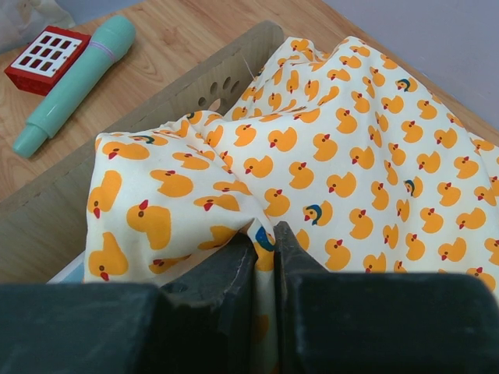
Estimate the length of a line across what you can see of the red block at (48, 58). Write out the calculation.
Physical size ≈ 10.4 cm
Endpoints: (19, 88), (74, 32)
Size in pixels = √((74 - 19)² + (88 - 32)²) = 78 px
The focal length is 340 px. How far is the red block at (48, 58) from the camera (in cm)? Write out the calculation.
Distance = focal length × physical size / size in pixels = 340 × 10.4 / 78 = 45.3 cm
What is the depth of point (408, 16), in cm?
49.8
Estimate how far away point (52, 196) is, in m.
0.226
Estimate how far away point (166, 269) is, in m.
0.113
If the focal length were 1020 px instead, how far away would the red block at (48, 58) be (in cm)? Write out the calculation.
Distance = focal length × physical size / size in pixels = 1020 × 10.4 / 78 = 136.0 cm
